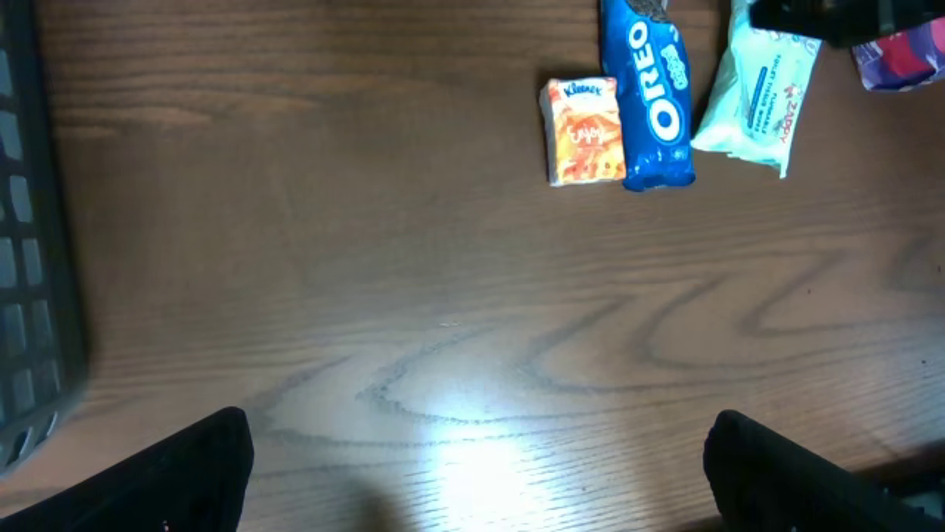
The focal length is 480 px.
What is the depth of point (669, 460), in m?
0.394
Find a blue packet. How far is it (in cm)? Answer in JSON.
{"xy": [644, 49], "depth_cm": 33.7}
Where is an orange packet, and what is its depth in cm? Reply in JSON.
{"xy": [579, 102], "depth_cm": 33.9}
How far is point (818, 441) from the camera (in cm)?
41.5
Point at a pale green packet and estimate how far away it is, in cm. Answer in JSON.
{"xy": [762, 79], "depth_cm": 36.6}
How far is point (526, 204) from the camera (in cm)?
36.7
